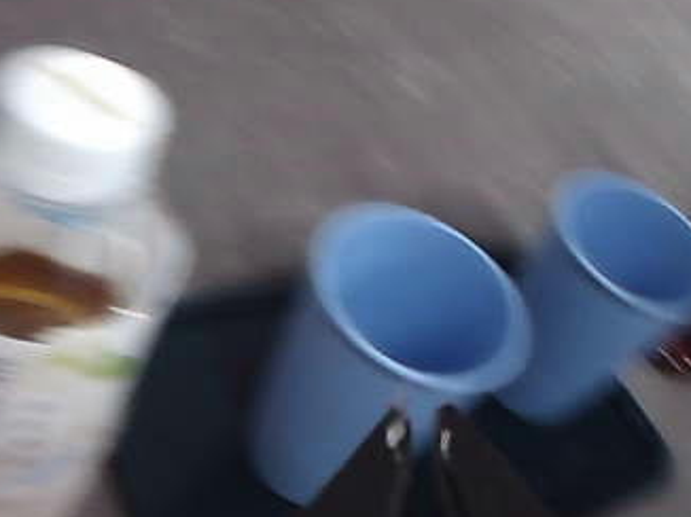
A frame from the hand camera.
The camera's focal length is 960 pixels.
Q1. In a list sorted by increasing x-coordinate, would an object exactly at the image centre come after or before the cap at column 75, row 126?
A1. after

Q2. If you rotated this photo by 180 degrees, would the cap at column 75, row 126 be the higher of the two, compared with the yellow tea bottle at column 28, row 259?
A2. no

Q3. Would the test x < width / 2 evaluate to true for the yellow tea bottle at column 28, row 259?
A3. yes

Q4. Which side of the gripper, left or right, faces away from the yellow tea bottle at column 28, row 259 in the camera image?
A4. right

Q5. Which of left or right would make the claim 'the cap at column 75, row 126 isn't on the gripper's ___' the truth, judging by the camera view?
A5. right

